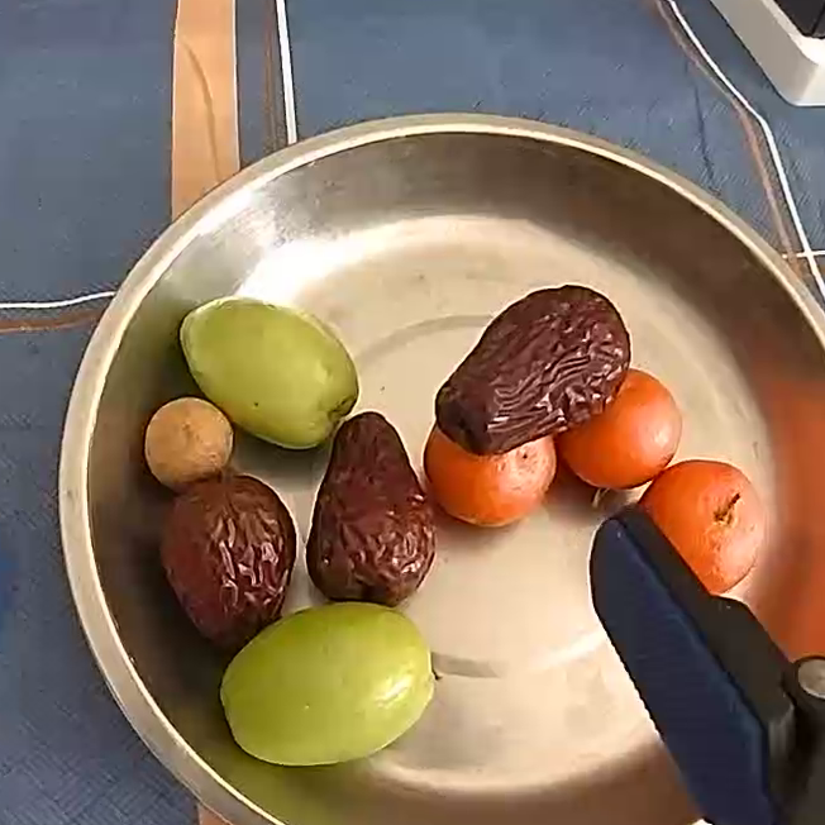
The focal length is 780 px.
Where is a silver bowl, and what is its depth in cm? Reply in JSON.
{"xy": [538, 787], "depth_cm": 16.6}
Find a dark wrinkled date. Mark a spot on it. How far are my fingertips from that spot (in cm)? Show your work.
Where the fingertips would meet: at (306, 519), depth ≈ 12.9 cm
Dark wrinkled date: at (552, 358), depth ≈ 17.6 cm
Ahead = object depth − fingertip depth = 17.6 − 12.9 = 4.7 cm
Right of the fingertips ≈ 5.8 cm
Down from the fingertips ≈ -2.4 cm
Distance = √(ahead² + right² + down²) = √(4.7² + 5.8² + (-2.4)²) = 7.8 cm
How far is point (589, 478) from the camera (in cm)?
19.9
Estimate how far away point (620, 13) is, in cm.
33.2
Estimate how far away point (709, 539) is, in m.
0.174
